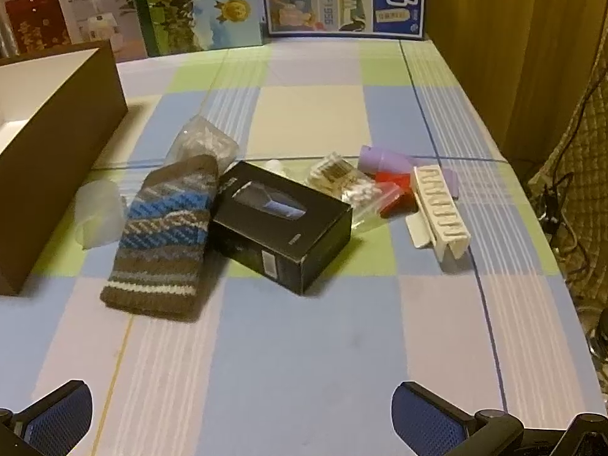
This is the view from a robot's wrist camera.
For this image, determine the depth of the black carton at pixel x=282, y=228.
37.0 cm
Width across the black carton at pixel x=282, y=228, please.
11.5 cm
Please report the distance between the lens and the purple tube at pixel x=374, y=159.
45.0 cm
